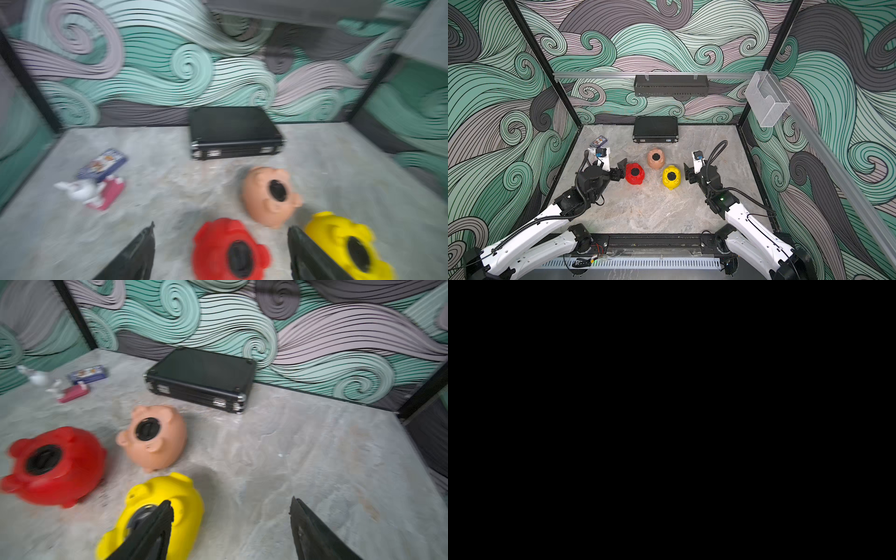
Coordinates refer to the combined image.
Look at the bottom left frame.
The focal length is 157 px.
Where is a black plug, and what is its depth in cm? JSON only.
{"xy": [148, 429], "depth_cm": 27.5}
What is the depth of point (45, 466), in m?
0.225
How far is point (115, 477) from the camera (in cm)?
30.9
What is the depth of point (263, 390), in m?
0.531
